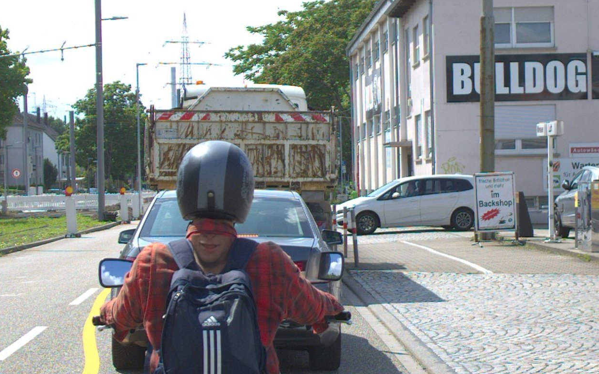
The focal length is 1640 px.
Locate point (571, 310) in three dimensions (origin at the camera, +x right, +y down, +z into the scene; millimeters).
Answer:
(2987, 1347, 18062)

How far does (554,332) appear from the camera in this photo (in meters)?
16.0

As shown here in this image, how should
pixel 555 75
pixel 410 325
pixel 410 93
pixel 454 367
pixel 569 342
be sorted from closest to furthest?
pixel 454 367, pixel 569 342, pixel 410 325, pixel 555 75, pixel 410 93

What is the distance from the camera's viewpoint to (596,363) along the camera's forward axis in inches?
525

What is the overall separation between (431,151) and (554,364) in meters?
42.7

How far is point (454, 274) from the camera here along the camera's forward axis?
25.0 meters

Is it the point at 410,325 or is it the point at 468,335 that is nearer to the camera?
the point at 468,335

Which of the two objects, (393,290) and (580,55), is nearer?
(393,290)

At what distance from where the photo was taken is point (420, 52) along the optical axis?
59.4 m

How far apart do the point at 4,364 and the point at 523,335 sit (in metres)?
4.96

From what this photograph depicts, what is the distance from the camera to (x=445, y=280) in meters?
24.2

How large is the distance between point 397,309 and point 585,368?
6.38 metres

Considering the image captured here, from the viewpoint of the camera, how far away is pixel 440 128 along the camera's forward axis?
173ft

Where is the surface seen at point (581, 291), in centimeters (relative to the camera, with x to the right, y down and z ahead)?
(358, 132, 2091)

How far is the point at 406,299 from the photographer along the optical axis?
2068cm

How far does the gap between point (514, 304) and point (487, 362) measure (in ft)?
18.9

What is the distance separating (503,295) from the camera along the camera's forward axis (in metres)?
21.0

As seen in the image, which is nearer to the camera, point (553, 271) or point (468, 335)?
point (468, 335)

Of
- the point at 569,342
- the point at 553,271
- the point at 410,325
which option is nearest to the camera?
the point at 569,342

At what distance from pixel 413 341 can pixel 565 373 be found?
3325mm

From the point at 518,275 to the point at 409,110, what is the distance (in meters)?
40.1

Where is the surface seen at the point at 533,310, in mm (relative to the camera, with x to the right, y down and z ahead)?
(2610, 1371, 18310)

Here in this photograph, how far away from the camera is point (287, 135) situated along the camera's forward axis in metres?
21.6
